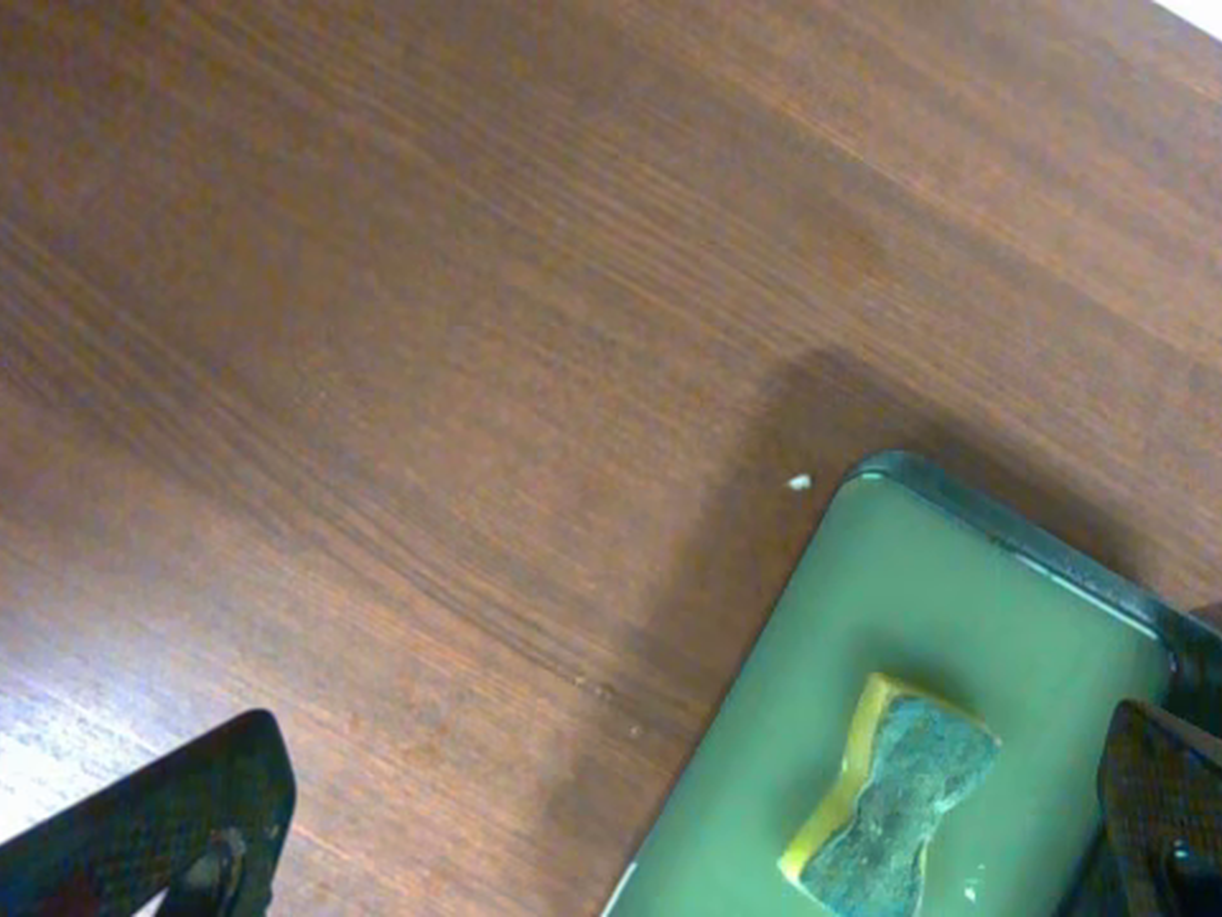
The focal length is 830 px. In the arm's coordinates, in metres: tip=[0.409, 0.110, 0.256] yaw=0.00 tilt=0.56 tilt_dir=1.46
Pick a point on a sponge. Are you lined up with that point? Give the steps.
Sponge: at (917, 762)
Spot straight below the gripper: (656, 601)
Offset right in the image ≈ 0.108 m
Offset up in the image ≈ -0.064 m
Image right, in the arm's axes = (cos(yaw), sin(yaw)) = (cos(0.00), sin(0.00)) = (1.000, 0.000)
Image up, in the arm's axes = (-sin(yaw), cos(yaw)) = (0.000, 1.000)
Move = offset right × image right + offset up × image up = 0.108 × (1.000, 0.000) + (-0.064) × (0.000, 1.000) = (0.108, -0.064) m
New position = tip + move = (0.409, 0.110) + (0.108, -0.064) = (0.517, 0.046) m
Length of the move = √(0.108² + (-0.064)²) = 0.126 m
Lined up (within 0.02 m)? 0.126 ≥ 0.02, so no
